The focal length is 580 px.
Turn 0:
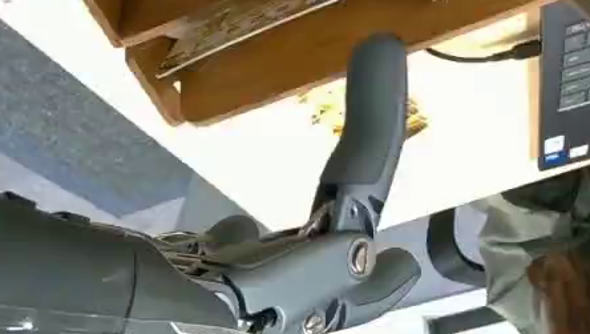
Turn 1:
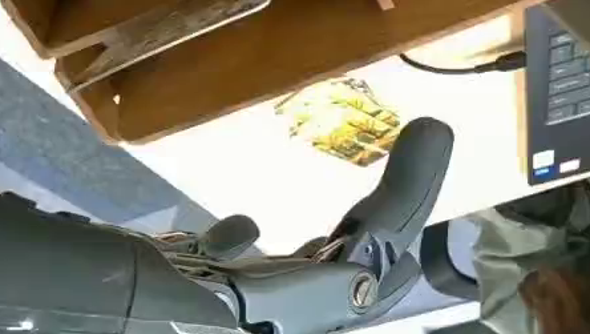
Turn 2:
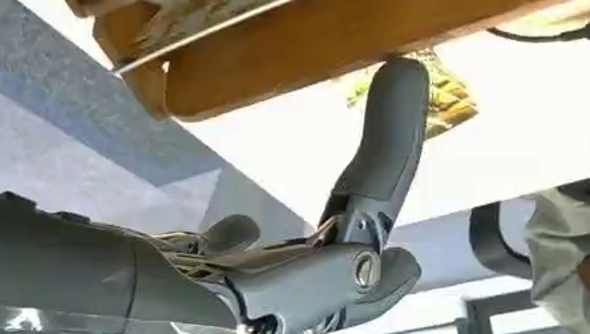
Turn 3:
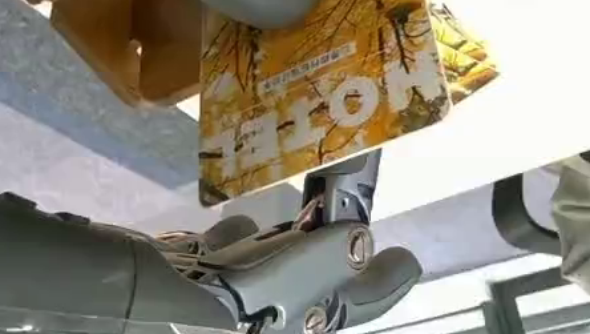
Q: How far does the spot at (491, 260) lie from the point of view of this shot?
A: 3077 millimetres
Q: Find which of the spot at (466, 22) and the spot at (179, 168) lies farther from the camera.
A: The spot at (179, 168)
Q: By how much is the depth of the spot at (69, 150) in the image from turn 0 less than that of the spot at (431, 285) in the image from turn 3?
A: 1520 millimetres
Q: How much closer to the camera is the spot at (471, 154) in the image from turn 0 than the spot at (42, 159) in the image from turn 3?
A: 1303 millimetres
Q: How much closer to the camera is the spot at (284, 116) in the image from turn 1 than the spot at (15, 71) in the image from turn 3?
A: 1074 millimetres
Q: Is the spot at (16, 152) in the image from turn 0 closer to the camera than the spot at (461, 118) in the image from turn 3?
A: Nope
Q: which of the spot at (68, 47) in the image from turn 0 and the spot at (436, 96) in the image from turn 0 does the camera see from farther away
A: The spot at (436, 96) in the image from turn 0
